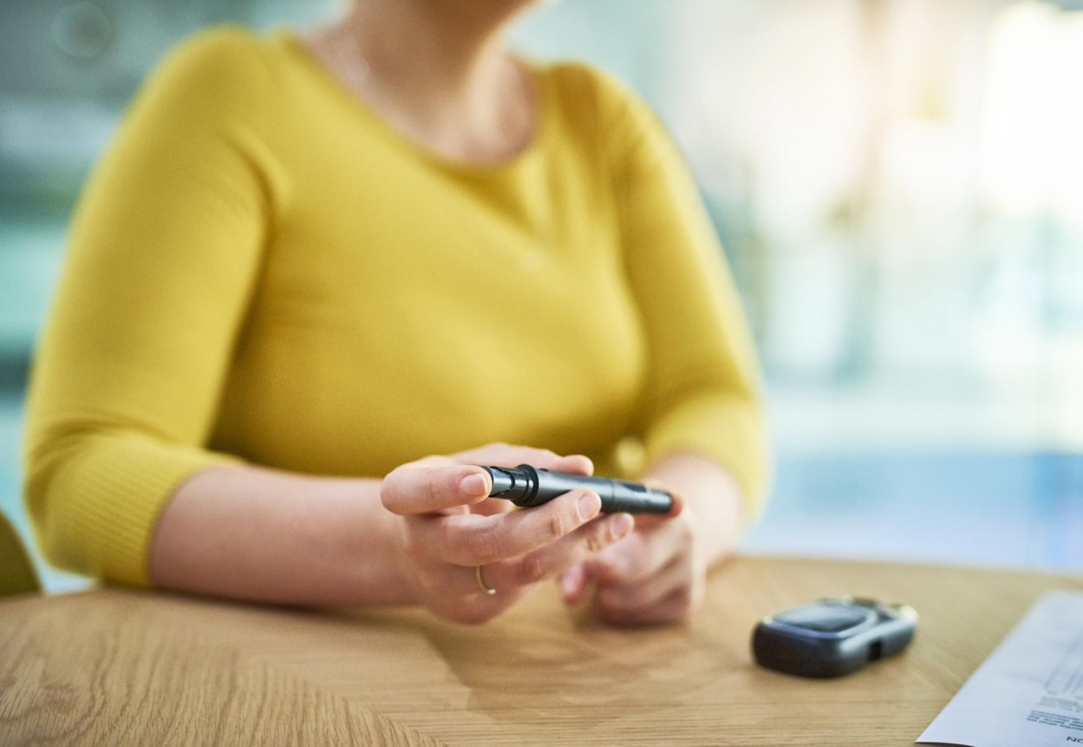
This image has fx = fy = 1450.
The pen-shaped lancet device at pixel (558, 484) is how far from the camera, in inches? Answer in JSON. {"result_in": 27.8}
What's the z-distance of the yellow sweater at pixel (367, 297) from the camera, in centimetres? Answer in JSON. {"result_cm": 98.6}
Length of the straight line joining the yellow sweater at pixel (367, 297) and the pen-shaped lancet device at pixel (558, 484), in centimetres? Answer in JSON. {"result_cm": 32.5}
